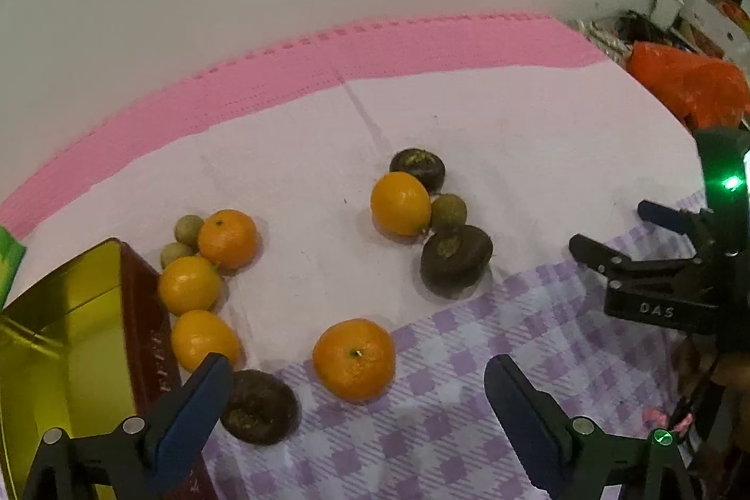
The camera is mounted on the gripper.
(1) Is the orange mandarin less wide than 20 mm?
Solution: No.
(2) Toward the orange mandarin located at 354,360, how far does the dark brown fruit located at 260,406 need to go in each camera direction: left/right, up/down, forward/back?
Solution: Right 49 mm, then up 26 mm, then forward 6 mm.
